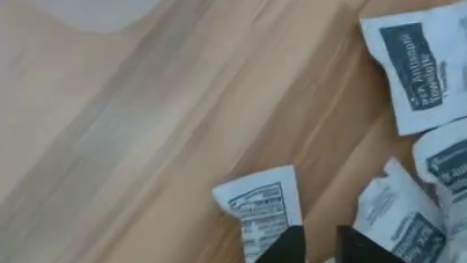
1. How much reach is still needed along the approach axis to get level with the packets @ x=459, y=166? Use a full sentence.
The forward offset of the packets @ x=459, y=166 from the gripper's fingertips along the gripper's pointing direction is 4.8 centimeters.
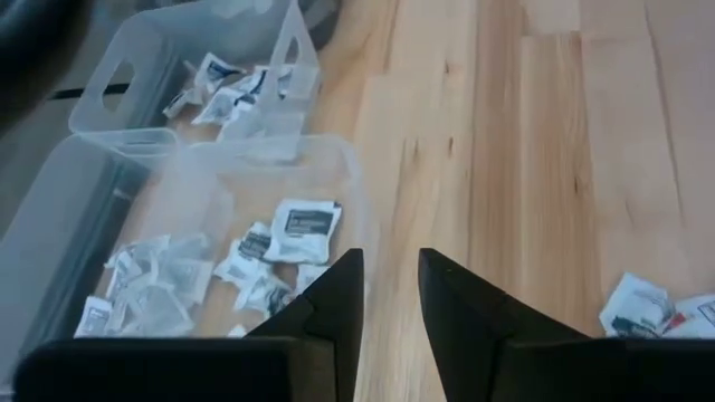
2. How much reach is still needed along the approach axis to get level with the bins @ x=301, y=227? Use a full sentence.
The forward offset of the bins @ x=301, y=227 from the gripper's fingertips along the gripper's pointing direction is 15.9 centimeters.
